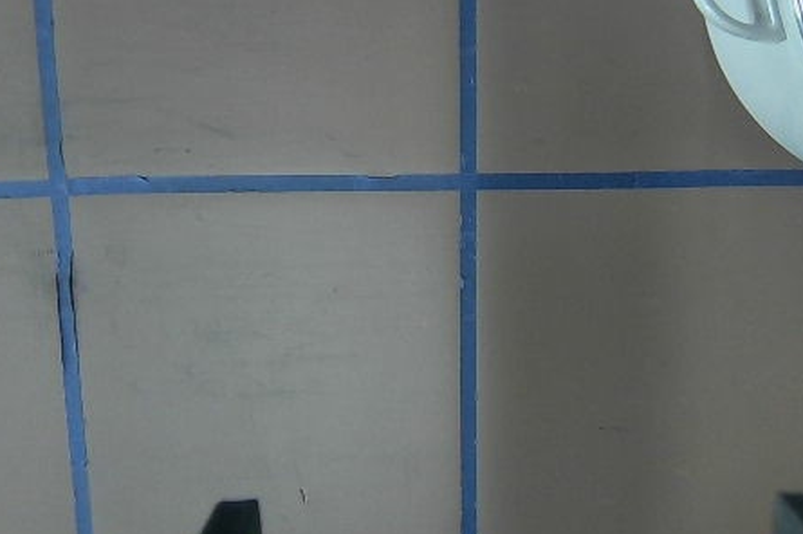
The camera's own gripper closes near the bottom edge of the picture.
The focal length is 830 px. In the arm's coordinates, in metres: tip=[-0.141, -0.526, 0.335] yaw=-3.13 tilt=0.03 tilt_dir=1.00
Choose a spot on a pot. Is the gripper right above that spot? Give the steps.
Pot: pixel (766, 51)
Spot straight below the gripper: (477, 237)
Offset right in the picture ≈ 0.129 m
Offset up in the picture ≈ 0.101 m
Picture right, in the arm's axes = (cos(yaw), sin(yaw)) = (cos(-3.13), sin(-3.13)) = (-1.000, -0.012)
Picture up, in the arm's axes = (-sin(yaw), cos(yaw)) = (0.012, -1.000)
Move = offset right * picture right + offset up * picture up = 0.129 * (-1.000, -0.012) + 0.101 * (0.012, -1.000) = (-0.128, -0.103) m
New position = tip + move = (-0.141, -0.526) + (-0.128, -0.103) = (-0.269, -0.629) m
Distance to move = sqrt((-0.128)^2 + (-0.103)^2) = 0.164 m
Lined up (within 0.02 m)? 0.164 >= 0.02, so no
